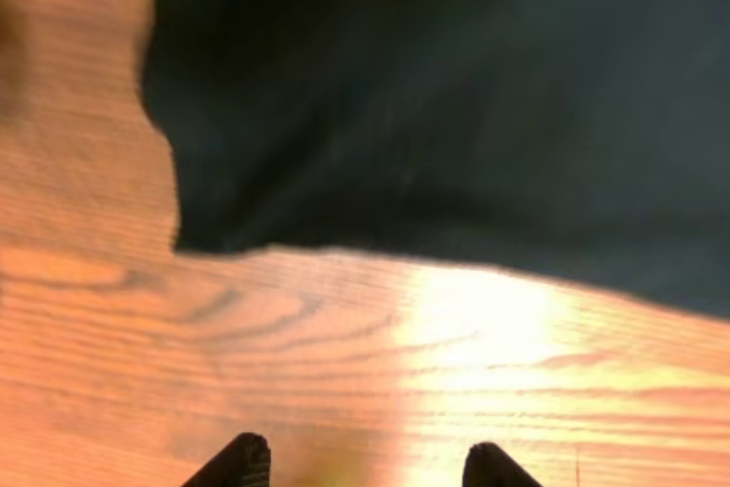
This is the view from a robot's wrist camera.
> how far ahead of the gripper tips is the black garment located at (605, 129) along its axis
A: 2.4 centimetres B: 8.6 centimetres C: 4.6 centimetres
B: 8.6 centimetres
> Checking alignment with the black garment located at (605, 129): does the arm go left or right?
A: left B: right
B: right
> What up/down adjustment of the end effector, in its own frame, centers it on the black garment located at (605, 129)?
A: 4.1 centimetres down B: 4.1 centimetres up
B: 4.1 centimetres up
